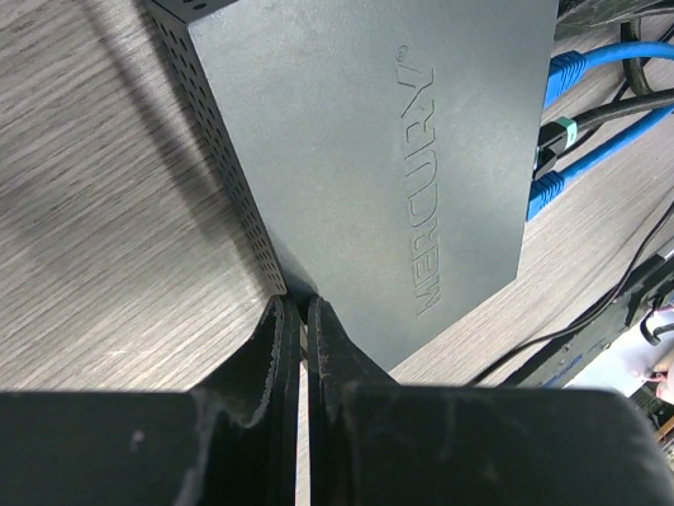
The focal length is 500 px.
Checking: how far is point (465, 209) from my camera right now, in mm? 165
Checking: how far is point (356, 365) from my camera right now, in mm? 91
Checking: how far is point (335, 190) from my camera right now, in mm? 126
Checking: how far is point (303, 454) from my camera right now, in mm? 273
